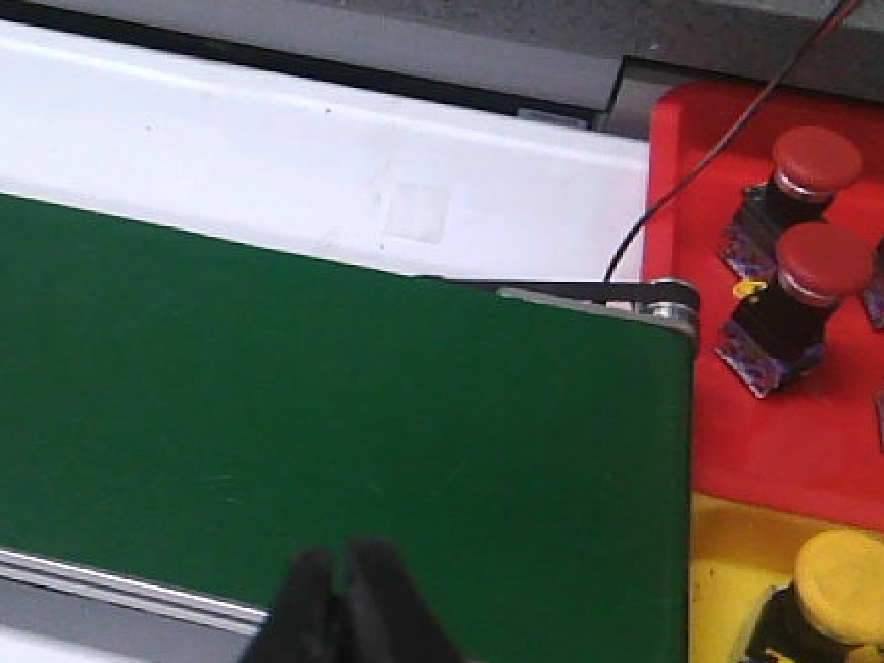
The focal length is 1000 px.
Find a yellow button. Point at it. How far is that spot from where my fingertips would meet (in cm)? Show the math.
Where the fingertips would meet: pixel (359, 625), depth ≈ 11.7 cm
Yellow button: pixel (856, 588), depth ≈ 31.8 cm
Ahead = object depth - fingertip depth = 31.8 - 11.7 = 20.1 cm
Right of the fingertips ≈ 16.1 cm
Down from the fingertips ≈ 4.3 cm
Total distance = √(ahead² + right² + down²) = √(20.1² + 16.1² + 4.3²) = 26.1 cm
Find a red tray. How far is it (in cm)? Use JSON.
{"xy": [797, 449], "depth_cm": 43.6}
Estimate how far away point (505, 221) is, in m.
0.52
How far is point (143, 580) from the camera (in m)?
0.32
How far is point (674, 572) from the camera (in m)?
0.33
